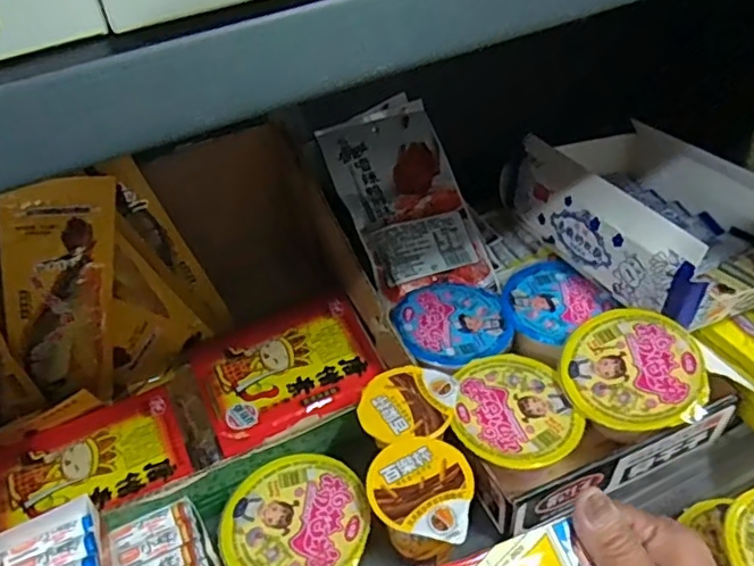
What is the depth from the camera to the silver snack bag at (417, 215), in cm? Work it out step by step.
Opposite edges: (396, 101), (473, 286)
True size across the line of sight ≈ 18.1 cm
Size in pixels = √((473 − 396)² + (286 − 101)²) = 200 px
Focal length ≈ 650 px
Depth = focal length × true size / size in pixels = 650 × 18.1 / 200 = 58.8 cm
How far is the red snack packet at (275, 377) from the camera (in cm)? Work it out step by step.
Opposite edges: (206, 408), (369, 338)
True size across the line of sight ≈ 14.6 cm
Size in pixels = √((369 − 206)² + (408 − 338)²) = 177 px
Depth = focal length × true size / size in pixels = 650 × 14.6 / 177 = 53.6 cm
